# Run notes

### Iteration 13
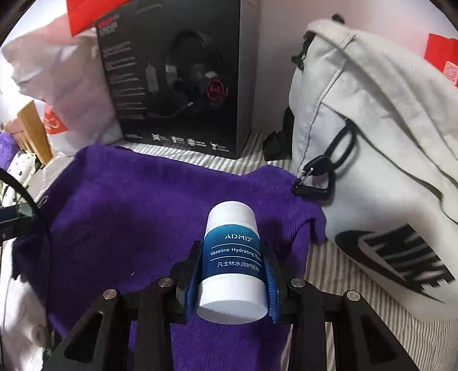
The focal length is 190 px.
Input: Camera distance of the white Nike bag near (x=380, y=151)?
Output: The depth is 94 millimeters.

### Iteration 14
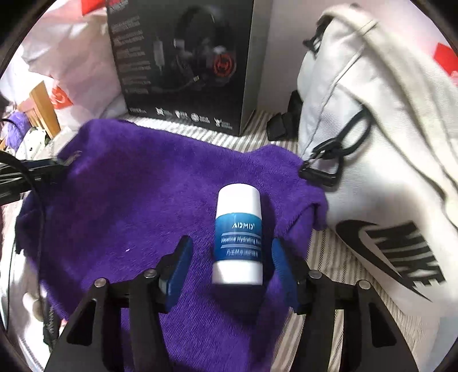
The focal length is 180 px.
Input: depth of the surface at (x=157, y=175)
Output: The depth is 180 millimeters.
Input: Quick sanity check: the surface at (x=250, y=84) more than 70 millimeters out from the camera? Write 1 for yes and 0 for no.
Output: 1
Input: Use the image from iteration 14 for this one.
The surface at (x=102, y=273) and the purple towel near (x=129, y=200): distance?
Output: The distance is about 81 millimeters.

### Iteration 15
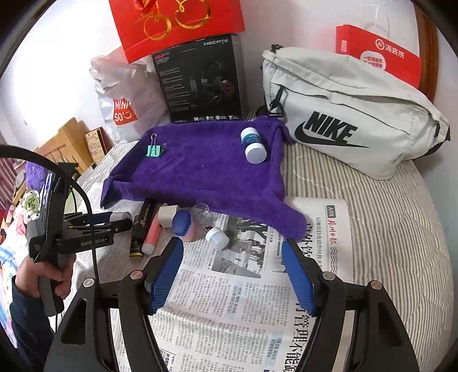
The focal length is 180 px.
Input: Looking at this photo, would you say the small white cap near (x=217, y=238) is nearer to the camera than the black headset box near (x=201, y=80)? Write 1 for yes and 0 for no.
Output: 1
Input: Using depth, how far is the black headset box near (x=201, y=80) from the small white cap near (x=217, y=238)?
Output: Somewhere around 365 millimeters.
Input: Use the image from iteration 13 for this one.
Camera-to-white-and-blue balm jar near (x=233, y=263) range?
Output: Somewhere near 86 millimeters.
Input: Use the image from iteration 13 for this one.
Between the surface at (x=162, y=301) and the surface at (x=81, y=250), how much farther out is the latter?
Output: About 92 millimeters further away.

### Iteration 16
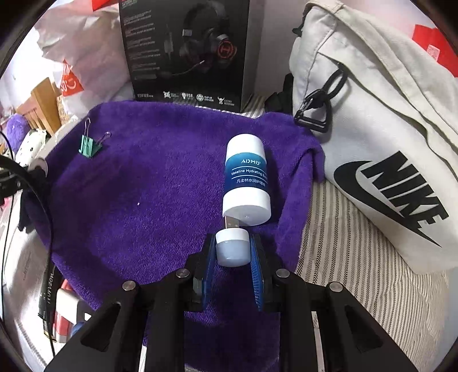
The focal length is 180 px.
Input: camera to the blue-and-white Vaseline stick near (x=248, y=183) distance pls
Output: It's 123 millimeters away.
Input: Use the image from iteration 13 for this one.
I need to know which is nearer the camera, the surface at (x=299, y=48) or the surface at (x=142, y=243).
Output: It looks like the surface at (x=142, y=243) is nearer.
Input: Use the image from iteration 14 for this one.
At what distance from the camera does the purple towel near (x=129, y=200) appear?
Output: I'd estimate 162 millimeters.

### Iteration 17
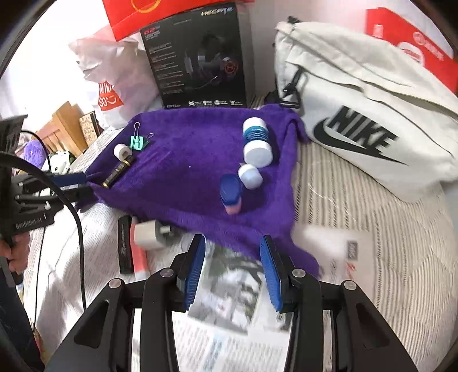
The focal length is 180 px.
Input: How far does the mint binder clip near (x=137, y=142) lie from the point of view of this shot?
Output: I'd say 294 millimeters.

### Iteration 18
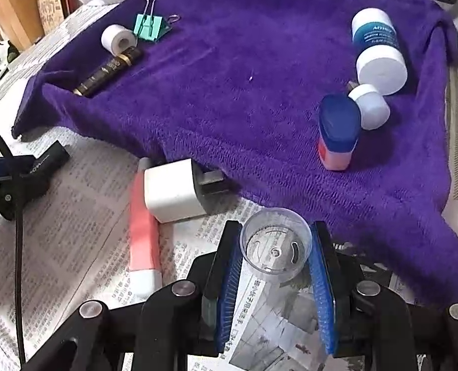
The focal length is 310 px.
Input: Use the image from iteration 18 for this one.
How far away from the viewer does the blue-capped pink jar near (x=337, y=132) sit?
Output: Roughly 144 millimeters.
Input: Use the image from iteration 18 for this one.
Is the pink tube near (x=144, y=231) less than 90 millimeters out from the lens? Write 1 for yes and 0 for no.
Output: 0
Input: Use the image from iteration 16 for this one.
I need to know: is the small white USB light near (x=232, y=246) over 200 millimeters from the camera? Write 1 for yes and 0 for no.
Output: 0
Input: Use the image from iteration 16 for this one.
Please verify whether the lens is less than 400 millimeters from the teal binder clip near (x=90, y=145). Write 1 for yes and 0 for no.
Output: 1
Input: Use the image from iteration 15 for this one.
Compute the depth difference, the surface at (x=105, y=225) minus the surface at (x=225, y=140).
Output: Estimated -177 millimeters.
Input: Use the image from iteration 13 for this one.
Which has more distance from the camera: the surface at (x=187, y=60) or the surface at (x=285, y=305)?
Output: Farther: the surface at (x=187, y=60)
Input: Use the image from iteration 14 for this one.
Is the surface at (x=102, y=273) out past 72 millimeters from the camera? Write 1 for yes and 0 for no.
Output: 1
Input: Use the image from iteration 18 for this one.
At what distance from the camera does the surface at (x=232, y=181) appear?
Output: Estimated at 164 millimeters.
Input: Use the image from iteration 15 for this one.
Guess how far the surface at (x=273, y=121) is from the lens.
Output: I'd say 326 millimeters.
